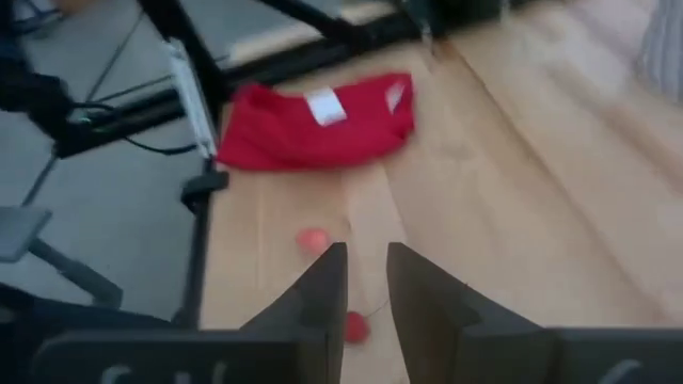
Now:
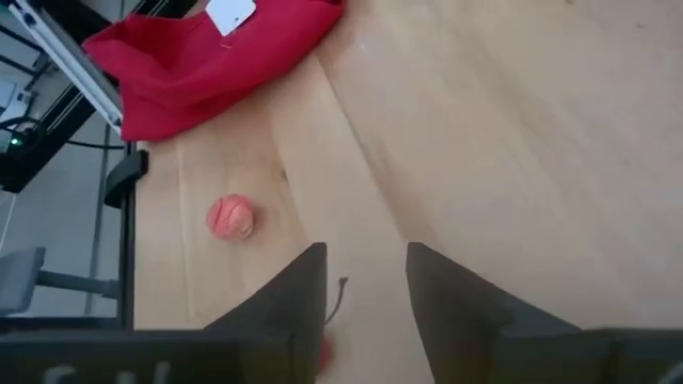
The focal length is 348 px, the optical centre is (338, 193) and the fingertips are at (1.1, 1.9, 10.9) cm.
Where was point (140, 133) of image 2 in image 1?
[235, 161]
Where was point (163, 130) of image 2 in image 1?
[254, 165]
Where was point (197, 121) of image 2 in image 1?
[284, 169]
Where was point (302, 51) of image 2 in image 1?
[374, 156]
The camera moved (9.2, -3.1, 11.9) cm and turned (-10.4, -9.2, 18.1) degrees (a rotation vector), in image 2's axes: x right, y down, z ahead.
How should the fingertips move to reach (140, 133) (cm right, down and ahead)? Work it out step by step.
Match in image 1: (235, 161)
Lens distortion: small
With the camera's turn undone = (235, 161) rotated by (10.4, 9.2, -18.1) degrees = (276, 124)
Parallax in x = 276 − 140 = 136 px
Pixels from centre = 276 − 338 = -62 px
Depth = (focal length × move right − pixels from centre × move ahead) / parallax = (348 × 9.2 − (-62) × 11.9) / 136 = (3201.6 − (-737.8)) / 136 = 3939.4 / 136 = 29.0 cm
Right of the camera ≈ -16.7 cm
Down from the camera ≈ -5.1 cm
Offset = (right, down, depth) − fingertips = (-16.7, -5.1, 29.0) − (1.1, 1.9, 10.9) = (-17.8, -7.0, 18.1) cm
Between the fingers? no
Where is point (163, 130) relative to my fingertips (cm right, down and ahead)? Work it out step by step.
Match in image 1: (254, 165)
Lens distortion: small
With the camera's turn undone = (254, 165) rotated by (10.4, 9.2, -18.1) degrees = (295, 121)
Parallax in x = 295 − 163 = 132 px
Pixels from centre = 295 − 338 = -43 px
Depth = (focal length × move right − pixels from centre × move ahead) / parallax = (348 × 9.2 − (-43) × 11.9) / 132 = (3201.6 − (-511.7)) / 132 = 3713.3 / 132 = 28.1 cm
Right of the camera = (x − centre x) × depth / focal length = (163 − 338) × 28.1 / 348 = -14.1 cm
Down from the camera = (y − centre y) × depth / focal length = (130 − 193) × 28.1 / 348 = -5.1 cm
Offset = (right, down, depth) − fingertips = (-14.1, -5.1, 28.1) − (1.1, 1.9, 10.9) = (-15.2, -7.0, 17.2) cm
Between the fingers? no
